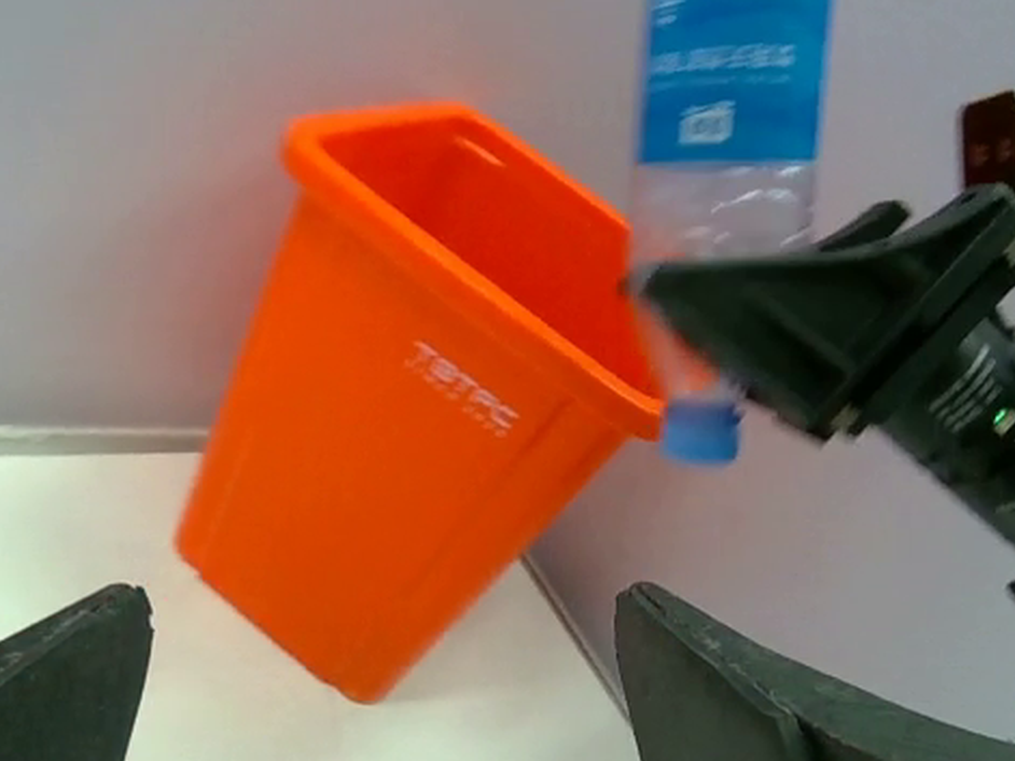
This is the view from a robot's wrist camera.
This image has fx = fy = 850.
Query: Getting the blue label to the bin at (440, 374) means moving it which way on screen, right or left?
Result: left
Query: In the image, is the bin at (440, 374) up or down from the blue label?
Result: down
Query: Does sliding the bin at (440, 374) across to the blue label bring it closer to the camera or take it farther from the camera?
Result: closer
